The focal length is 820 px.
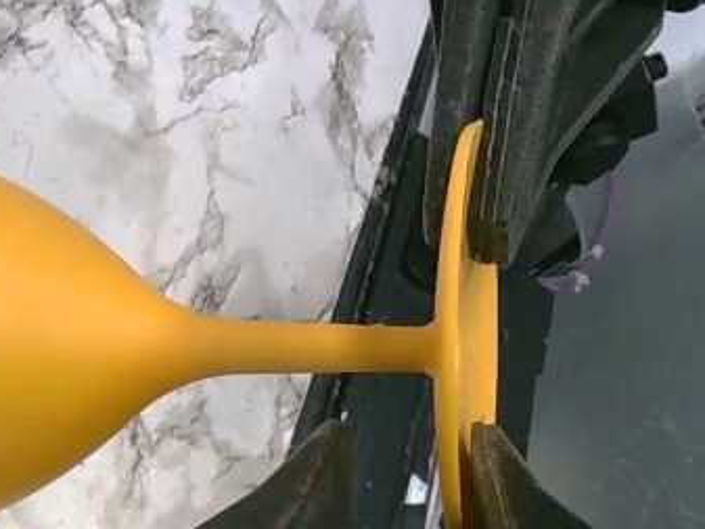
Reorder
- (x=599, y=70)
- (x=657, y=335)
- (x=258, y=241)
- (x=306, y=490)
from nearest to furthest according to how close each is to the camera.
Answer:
(x=306, y=490) → (x=599, y=70) → (x=258, y=241) → (x=657, y=335)

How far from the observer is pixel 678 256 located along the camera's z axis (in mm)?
649

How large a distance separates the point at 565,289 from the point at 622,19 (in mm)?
390

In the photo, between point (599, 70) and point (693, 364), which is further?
point (693, 364)

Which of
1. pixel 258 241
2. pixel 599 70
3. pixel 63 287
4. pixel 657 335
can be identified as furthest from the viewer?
pixel 657 335

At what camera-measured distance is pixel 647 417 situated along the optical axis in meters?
0.543

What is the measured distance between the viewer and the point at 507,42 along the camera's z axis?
135 millimetres

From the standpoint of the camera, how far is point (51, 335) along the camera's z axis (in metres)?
0.143

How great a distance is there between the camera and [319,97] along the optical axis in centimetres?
49.9

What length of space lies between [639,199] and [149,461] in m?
0.456

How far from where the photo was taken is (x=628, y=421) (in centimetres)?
53.1

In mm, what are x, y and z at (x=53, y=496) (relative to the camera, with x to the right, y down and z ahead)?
(-115, 90, 325)

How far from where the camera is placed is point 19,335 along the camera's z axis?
0.143m

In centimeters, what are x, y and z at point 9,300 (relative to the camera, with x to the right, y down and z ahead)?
(-5.7, 0.6, 14.4)

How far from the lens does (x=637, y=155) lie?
2.214 feet

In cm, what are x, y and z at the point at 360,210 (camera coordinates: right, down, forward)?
(0.6, -3.0, 47.9)

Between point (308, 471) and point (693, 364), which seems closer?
point (308, 471)

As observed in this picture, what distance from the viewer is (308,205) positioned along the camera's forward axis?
458 mm

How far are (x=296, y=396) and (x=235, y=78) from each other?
181mm

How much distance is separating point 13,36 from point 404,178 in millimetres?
221

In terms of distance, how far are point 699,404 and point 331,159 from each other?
33.3cm

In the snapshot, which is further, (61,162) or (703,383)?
(703,383)

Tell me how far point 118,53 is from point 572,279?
0.315m
